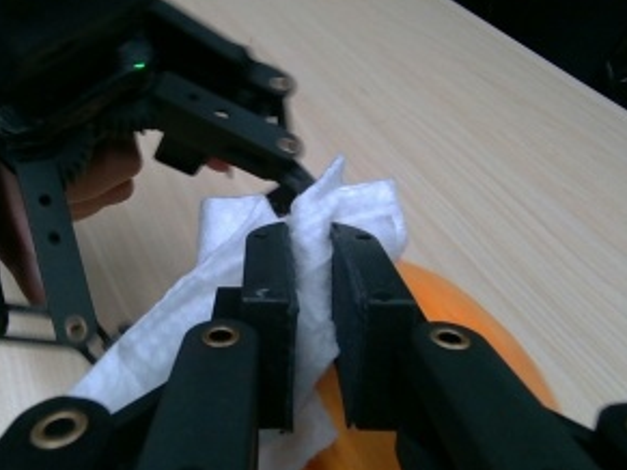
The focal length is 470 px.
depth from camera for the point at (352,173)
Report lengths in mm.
It's about 346 mm away.
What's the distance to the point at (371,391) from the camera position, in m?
0.074 m.
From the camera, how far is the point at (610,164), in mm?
The depth is 426 mm.
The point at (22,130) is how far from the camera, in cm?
10.7 cm.
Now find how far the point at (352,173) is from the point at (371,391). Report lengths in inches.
Straight line: 11.1 in.
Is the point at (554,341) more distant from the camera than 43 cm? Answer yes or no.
no
